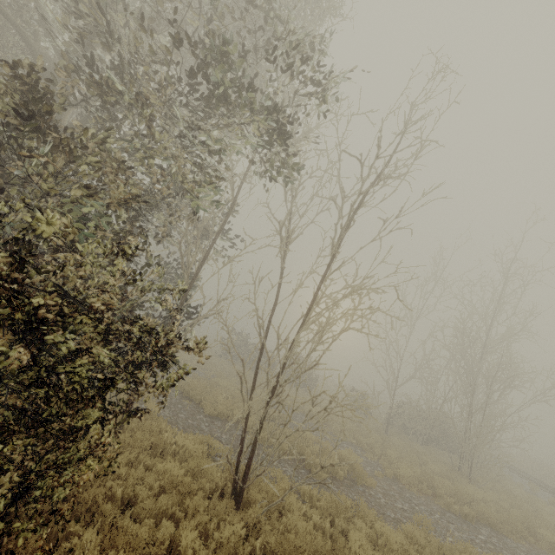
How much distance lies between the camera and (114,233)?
5453 mm

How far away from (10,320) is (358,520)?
28.8ft

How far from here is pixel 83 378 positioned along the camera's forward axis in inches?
111

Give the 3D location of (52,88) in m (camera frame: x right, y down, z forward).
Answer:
(-6.61, -5.56, 8.15)

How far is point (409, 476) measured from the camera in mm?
13312

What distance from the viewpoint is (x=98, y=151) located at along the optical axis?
4383 mm

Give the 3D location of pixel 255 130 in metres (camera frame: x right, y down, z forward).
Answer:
(-0.44, -2.92, 5.52)

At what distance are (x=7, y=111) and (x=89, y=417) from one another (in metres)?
5.12

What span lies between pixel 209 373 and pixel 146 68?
18639 millimetres

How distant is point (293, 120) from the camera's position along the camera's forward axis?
7.12 meters

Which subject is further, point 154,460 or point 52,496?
point 154,460

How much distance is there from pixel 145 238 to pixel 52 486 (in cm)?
408

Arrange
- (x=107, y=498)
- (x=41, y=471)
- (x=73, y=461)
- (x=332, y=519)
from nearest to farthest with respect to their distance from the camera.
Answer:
(x=73, y=461) < (x=41, y=471) < (x=107, y=498) < (x=332, y=519)

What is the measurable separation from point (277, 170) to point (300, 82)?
6.44 ft

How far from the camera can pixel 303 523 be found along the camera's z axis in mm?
6160

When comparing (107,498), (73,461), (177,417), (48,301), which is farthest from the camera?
(177,417)

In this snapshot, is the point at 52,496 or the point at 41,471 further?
the point at 41,471

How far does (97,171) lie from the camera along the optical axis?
4035 mm

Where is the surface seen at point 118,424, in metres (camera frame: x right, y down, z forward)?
(-2.51, 2.32, 4.37)

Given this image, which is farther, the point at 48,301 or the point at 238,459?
the point at 238,459

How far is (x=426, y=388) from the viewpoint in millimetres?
20953

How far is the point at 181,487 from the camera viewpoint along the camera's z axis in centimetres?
570

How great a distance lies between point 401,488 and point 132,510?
1151cm
